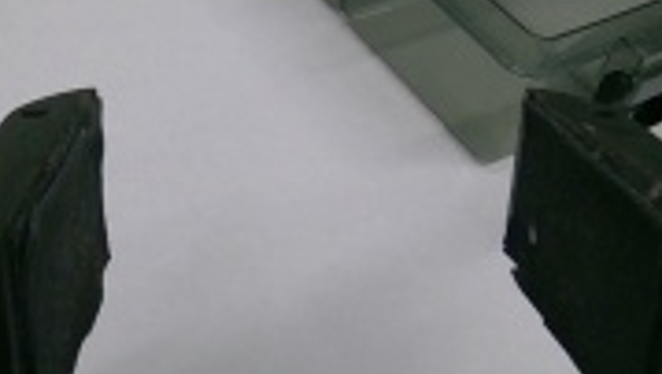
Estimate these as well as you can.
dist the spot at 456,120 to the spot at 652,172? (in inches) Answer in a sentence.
From the spot at 456,120 to the spot at 652,172 it is 4.8 inches.
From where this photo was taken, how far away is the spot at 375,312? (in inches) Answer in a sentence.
The range from the camera to the spot at 375,312 is 6.7 inches.
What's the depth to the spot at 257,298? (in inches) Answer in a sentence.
The distance between the lens and the spot at 257,298 is 6.6 inches.
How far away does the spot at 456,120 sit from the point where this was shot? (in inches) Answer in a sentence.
The spot at 456,120 has a depth from the camera of 8.1 inches.
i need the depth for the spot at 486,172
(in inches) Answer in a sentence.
The distance from the camera to the spot at 486,172 is 7.9 inches.
